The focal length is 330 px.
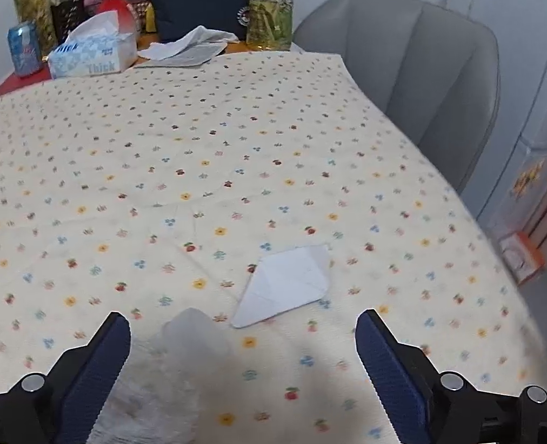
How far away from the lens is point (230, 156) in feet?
1.02

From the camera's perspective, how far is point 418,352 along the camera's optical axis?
0.08 metres

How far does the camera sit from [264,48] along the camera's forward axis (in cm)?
57.2

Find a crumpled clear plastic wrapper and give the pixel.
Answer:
(155, 400)

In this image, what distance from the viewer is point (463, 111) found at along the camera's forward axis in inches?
20.88

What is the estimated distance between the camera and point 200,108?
1.240 ft

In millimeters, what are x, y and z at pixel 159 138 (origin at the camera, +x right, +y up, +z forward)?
(-117, 88, 324)

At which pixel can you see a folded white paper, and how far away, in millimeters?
[287,284], 199 millimeters

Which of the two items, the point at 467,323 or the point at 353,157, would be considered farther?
the point at 353,157

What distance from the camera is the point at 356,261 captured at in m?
0.23

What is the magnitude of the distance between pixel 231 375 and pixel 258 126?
268mm

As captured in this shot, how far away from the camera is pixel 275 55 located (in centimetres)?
52.4

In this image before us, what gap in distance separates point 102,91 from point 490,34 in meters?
0.72

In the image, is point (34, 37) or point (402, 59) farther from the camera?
point (402, 59)

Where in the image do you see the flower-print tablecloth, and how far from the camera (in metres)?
(160, 162), 0.296 metres

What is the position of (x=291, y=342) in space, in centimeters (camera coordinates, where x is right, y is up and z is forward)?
(1.1, -7.0, 18.6)

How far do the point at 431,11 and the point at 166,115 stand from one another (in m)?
0.62

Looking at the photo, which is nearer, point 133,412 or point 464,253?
point 133,412

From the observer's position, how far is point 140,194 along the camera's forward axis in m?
0.27

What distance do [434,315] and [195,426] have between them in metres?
0.17
